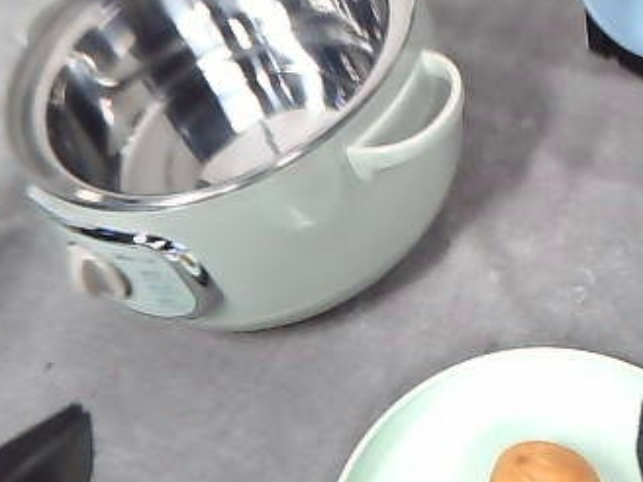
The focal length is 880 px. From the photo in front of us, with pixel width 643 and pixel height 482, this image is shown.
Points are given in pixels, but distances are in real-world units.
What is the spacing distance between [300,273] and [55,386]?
190 mm

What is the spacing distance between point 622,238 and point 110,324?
31.4cm

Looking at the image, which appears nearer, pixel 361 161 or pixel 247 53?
pixel 361 161

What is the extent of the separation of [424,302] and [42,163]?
0.726 ft

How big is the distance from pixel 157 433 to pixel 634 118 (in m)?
0.338

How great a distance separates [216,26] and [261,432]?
0.839ft

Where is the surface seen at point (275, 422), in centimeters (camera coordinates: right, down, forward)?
(-2.5, 9.9, 48.9)

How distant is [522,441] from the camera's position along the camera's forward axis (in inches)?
15.82

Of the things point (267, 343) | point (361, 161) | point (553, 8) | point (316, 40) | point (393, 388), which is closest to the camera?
point (361, 161)

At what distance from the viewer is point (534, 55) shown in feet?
1.932

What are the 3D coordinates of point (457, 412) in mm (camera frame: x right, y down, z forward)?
(68, 86, 442)

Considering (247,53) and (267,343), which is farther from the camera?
(247,53)

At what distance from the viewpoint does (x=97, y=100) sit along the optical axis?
1.795 ft

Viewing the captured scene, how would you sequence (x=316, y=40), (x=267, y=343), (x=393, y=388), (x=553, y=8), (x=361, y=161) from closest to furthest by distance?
(x=361, y=161), (x=393, y=388), (x=267, y=343), (x=316, y=40), (x=553, y=8)

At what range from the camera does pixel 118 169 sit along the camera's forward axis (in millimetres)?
553

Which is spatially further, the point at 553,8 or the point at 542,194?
the point at 553,8

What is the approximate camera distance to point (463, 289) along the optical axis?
500mm

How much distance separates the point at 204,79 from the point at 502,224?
8.48 inches

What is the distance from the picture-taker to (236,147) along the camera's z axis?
0.586 meters

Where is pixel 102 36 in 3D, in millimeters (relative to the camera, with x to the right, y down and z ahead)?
(-133, -125, 547)

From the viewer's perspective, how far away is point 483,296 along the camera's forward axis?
492 mm

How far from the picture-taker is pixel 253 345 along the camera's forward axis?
522 millimetres

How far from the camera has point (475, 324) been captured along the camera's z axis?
0.484m
